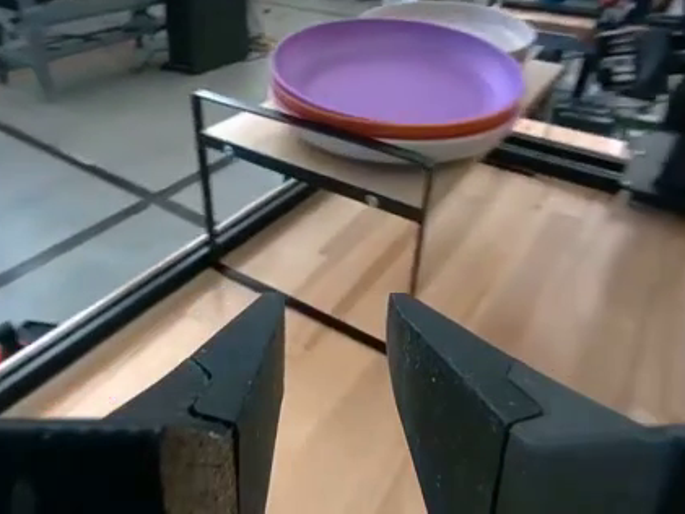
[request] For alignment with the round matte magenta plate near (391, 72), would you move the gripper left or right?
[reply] Right.
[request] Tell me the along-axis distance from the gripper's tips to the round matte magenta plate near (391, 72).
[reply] Roughly 37.3 cm.
